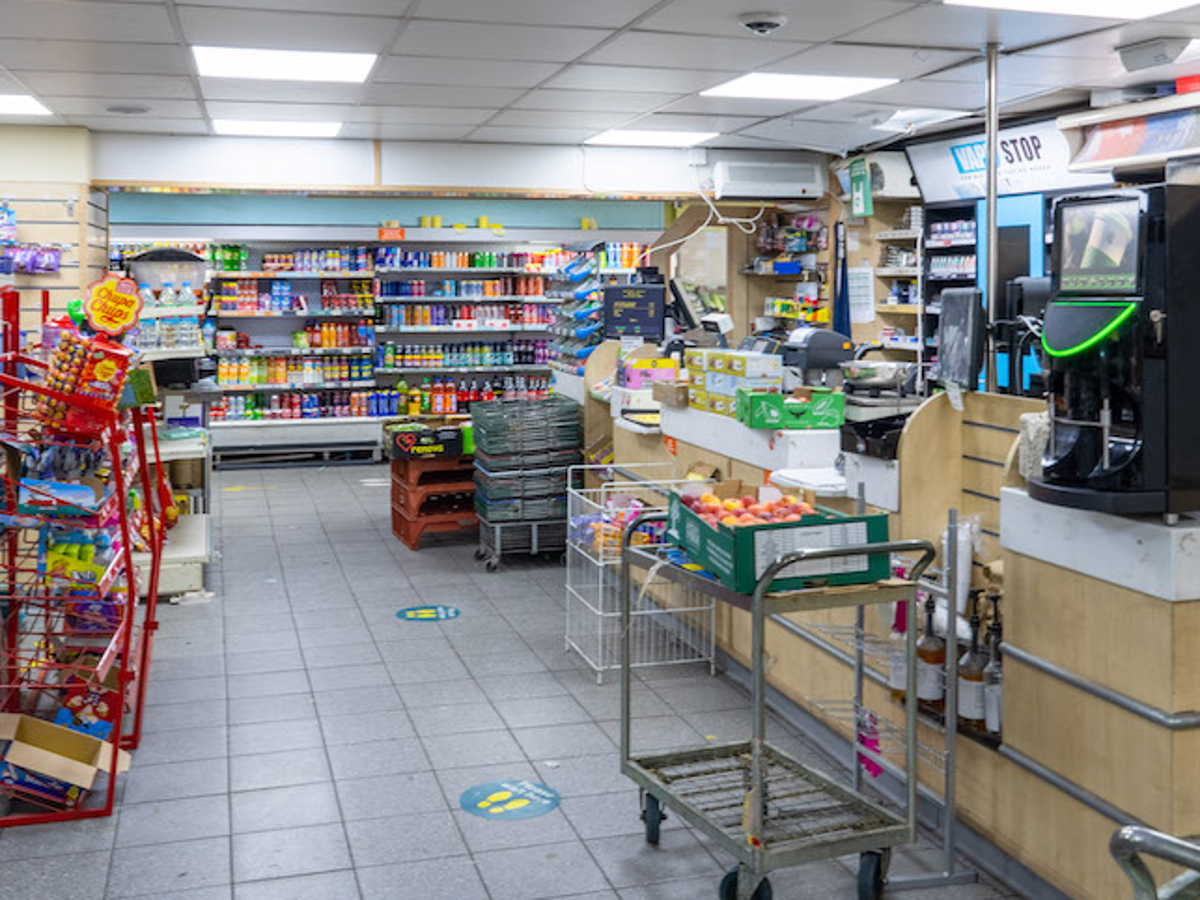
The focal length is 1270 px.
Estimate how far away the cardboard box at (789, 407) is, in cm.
431.0
